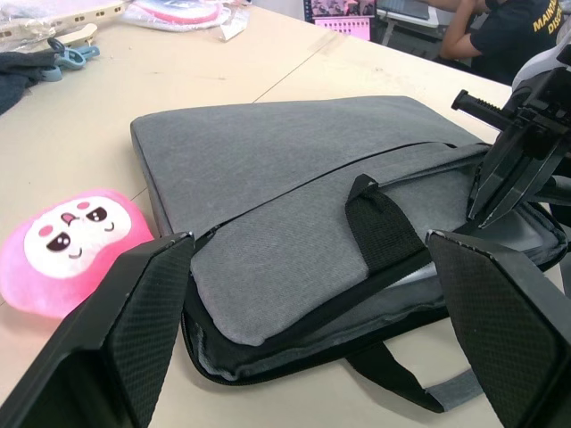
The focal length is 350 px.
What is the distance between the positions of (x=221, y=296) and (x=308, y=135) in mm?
161

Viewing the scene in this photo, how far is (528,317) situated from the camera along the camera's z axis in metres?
0.062

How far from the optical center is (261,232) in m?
0.217

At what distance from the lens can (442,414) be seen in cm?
21.1

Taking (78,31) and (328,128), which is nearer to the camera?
(328,128)

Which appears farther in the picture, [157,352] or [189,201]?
[189,201]

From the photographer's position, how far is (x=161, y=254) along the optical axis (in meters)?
0.079

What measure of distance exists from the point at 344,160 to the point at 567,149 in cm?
13.9

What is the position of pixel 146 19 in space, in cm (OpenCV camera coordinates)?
(-23.3, -32.9, 59.4)

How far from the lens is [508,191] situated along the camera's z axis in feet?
0.745

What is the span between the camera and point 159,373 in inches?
2.90

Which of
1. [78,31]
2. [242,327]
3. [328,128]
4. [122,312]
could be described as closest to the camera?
[122,312]

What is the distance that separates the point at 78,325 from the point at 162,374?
24mm

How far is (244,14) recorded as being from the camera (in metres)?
0.674

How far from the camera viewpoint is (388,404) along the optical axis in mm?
212

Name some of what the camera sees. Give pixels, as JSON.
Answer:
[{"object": "silver laptop", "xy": [417, 274]}, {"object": "person", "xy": [499, 35]}]

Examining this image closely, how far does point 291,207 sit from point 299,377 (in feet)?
0.345

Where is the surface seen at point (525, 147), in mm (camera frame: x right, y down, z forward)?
(153, -41, 220)
